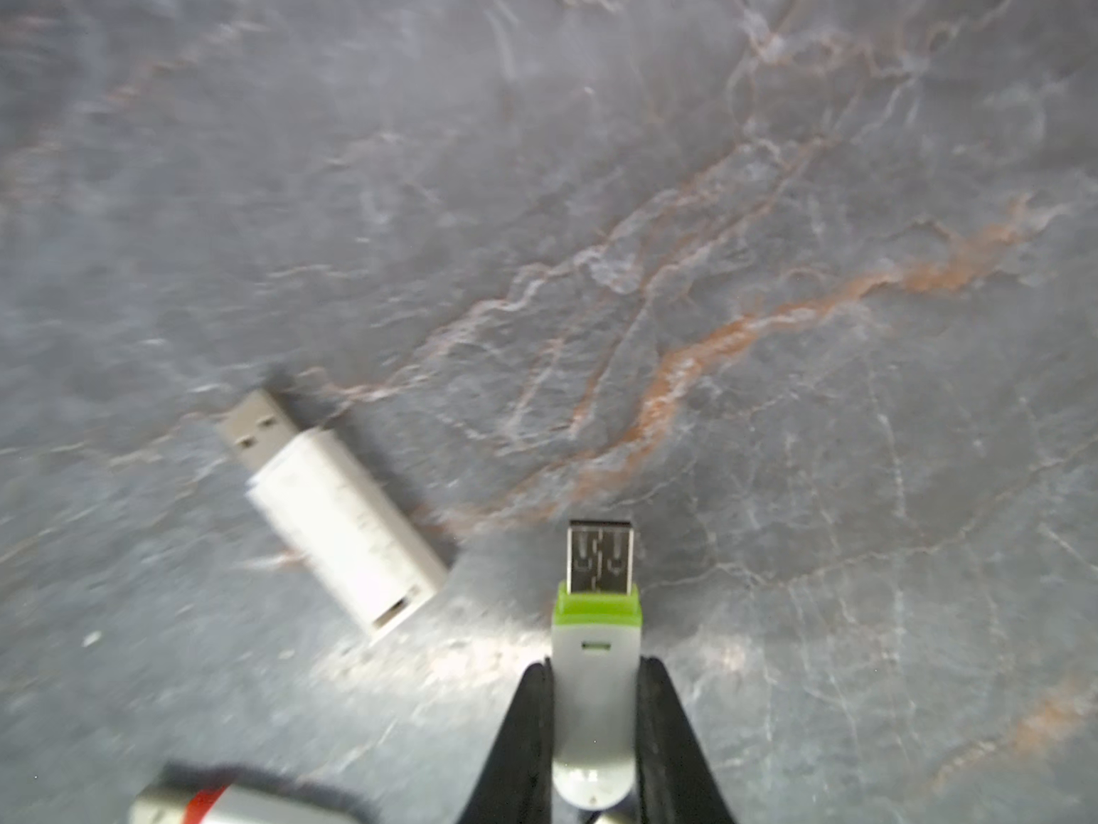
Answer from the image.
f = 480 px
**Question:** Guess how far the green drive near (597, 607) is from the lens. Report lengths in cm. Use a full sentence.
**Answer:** The distance from the camera to the green drive near (597, 607) is 8.9 cm.

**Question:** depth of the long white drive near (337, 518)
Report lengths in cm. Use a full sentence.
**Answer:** Along the camera's viewing axis, the long white drive near (337, 518) is 9.8 cm out.

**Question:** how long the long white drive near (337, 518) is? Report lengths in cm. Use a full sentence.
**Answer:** The object referred to as the long white drive near (337, 518) is roughly 5.4 cm long.

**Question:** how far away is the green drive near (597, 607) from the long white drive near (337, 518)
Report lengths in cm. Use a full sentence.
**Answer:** The estimated distance from the green drive near (597, 607) to the long white drive near (337, 518) is 5.5 cm.

